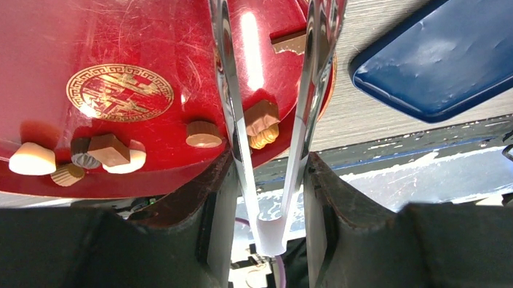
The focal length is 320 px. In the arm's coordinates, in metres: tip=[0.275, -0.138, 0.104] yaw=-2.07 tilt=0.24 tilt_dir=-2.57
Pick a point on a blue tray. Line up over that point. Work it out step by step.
Blue tray: at (497, 30)
Spot straight below the gripper: (240, 29)
Error right in the image ~ 0.202 m
Error up in the image ~ -0.034 m
Image right, in the arm's axes = (cos(yaw), sin(yaw)) = (cos(-2.07), sin(-2.07)) = (-0.479, -0.878)
Image up, in the arm's axes = (-sin(yaw), cos(yaw)) = (0.878, -0.479)
Move = error right * image right + error up * image up = 0.202 * (-0.479, -0.878) + (-0.034) * (0.878, -0.479) = (-0.127, -0.161) m
Target = tip + move = (0.275, -0.138) + (-0.127, -0.161) = (0.148, -0.299) m
Length of the move = sqrt((-0.127)**2 + (-0.161)**2) = 0.205 m
Already lined up (within 0.02 m)? 0.205 >= 0.02, so no
